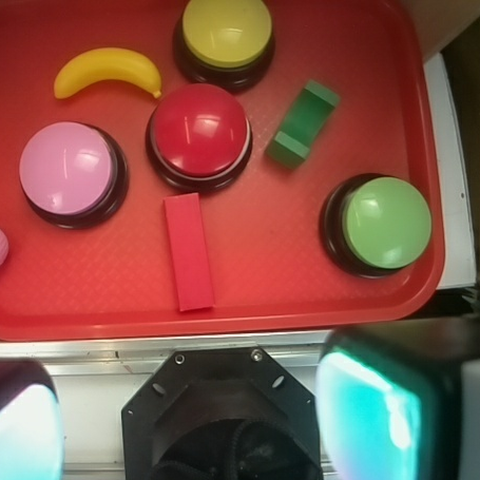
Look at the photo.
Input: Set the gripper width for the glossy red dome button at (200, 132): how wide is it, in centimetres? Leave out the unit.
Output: 7.4
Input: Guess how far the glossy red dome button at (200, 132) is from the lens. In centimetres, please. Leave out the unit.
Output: 25.2
